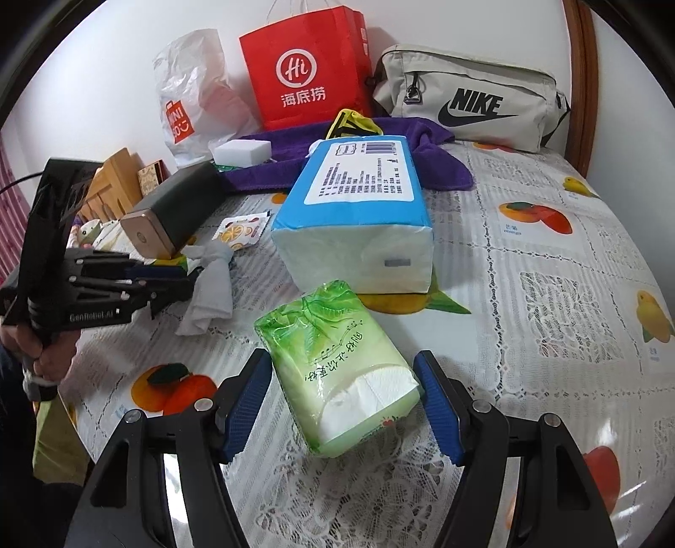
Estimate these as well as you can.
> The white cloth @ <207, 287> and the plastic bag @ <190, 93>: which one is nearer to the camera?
The white cloth.
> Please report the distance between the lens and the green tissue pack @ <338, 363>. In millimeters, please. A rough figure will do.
105 mm.
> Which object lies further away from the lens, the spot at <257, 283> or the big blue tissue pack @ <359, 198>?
The spot at <257, 283>.
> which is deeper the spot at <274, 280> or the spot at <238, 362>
The spot at <274, 280>.
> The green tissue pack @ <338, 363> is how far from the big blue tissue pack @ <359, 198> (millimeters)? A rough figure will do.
90 mm.
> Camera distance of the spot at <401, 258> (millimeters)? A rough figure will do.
142 mm.
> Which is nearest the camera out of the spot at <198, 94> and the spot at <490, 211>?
The spot at <490, 211>.
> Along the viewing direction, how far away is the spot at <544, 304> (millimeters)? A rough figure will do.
139 mm.
